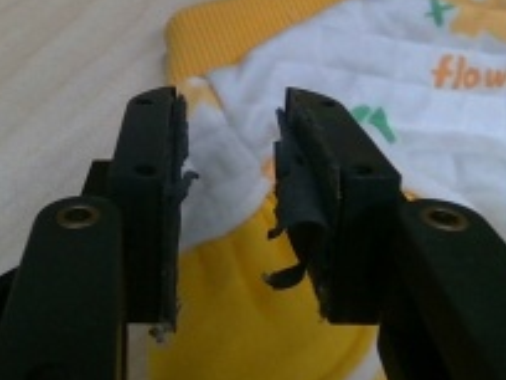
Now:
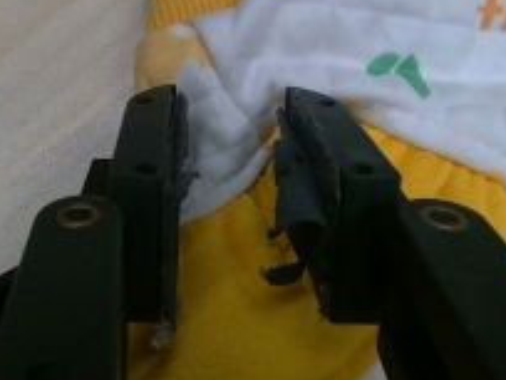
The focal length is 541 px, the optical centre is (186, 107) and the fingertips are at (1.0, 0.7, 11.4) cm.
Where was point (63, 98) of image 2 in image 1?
[90, 141]
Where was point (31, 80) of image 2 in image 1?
[63, 126]
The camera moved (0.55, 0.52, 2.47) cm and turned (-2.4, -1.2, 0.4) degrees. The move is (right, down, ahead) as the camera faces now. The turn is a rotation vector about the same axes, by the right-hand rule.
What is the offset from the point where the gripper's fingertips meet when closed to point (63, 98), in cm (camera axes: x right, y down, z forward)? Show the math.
In image 1: (90, 141)
Lens distortion: small
Corrected for the turn = (90, 141) rotated by (2.4, 1.2, -0.4) degrees = (102, 119)
Disparity in x = 102 − 63 = 39 px
Pixels from centre = 102 − 186 = -84 px
Depth = (focal length × move right − pixels from centre × move ahead) ÷ disparity = (541 × 0.55 − (-84) × 2.47) ÷ 39 = (297.55 − (-207.48)) ÷ 39 = 505.03 ÷ 39 = 12.9 cm
Right of the camera = (x − centre x) × depth ÷ focal length = (63 − 186) × 12.9 ÷ 541 = -2.9 cm
Down from the camera = (y − centre y) × depth ÷ focal length = (98 − 107) × 12.9 ÷ 541 = -0.2 cm
Offset = (right, down, depth) − fingertips = (-2.9, -0.2, 12.9) − (1.0, 0.7, 11.4) = (-3.9, -0.9, 1.5) cm
If I closed now, would that point be between the fingertips? no
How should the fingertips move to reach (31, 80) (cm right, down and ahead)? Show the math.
In image 1: (63, 126)
Lens distortion: small
Corrected for the turn = (63, 126) rotated by (2.4, 1.2, -0.4) degrees = (75, 104)
Disparity in x = 75 − 31 = 44 px
Pixels from centre = 75 − 186 = -111 px
Depth = (focal length × move right − pixels from centre × move ahead) ÷ disparity = (541 × 0.55 − (-111) × 2.47) ÷ 44 = (297.55 − (-274.17)) ÷ 44 = 571.72 ÷ 44 = 13.0 cm
Right of the camera = (x − centre x) × depth ÷ focal length = (31 − 186) × 13.0 ÷ 541 = -3.7 cm
Down from the camera = (y − centre y) × depth ÷ focal length = (80 − 107) × 13.0 ÷ 541 = -0.6 cm
Offset = (right, down, depth) − fingertips = (-3.7, -0.6, 13.0) − (1.0, 0.7, 11.4) = (-4.7, -1.3, 1.6) cm
If I closed now, would that point be between the fingertips? no
